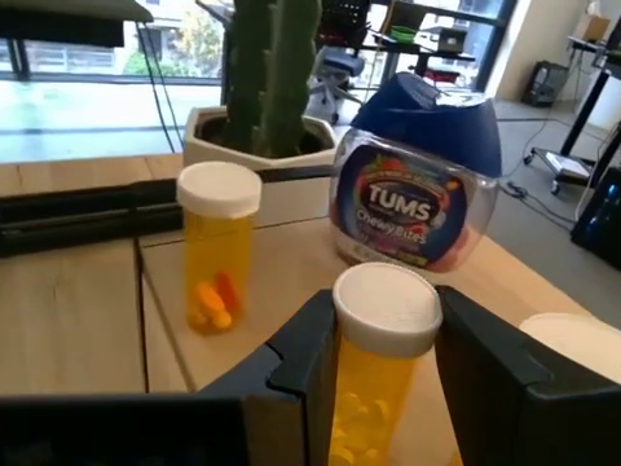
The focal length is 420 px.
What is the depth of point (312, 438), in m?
0.067
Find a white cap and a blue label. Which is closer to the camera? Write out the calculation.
White cap: pixel (387, 303), depth: about 9.2 cm
Blue label: pixel (401, 198), depth: about 18.6 cm
Depths: 9.2 < 18.6
Answer: white cap
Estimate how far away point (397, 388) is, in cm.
9.6
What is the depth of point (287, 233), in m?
0.229
